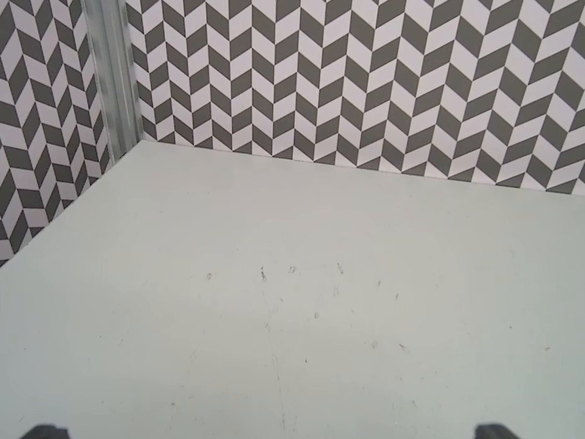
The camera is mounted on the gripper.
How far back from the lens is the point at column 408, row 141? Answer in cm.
approx. 49.6 cm

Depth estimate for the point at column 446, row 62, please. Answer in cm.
approx. 44.6 cm

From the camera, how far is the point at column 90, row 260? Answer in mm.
approx. 310 mm

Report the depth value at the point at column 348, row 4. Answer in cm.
approx. 42.4 cm

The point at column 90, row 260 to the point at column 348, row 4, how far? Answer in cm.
approx. 33.3 cm

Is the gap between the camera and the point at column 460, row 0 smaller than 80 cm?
yes

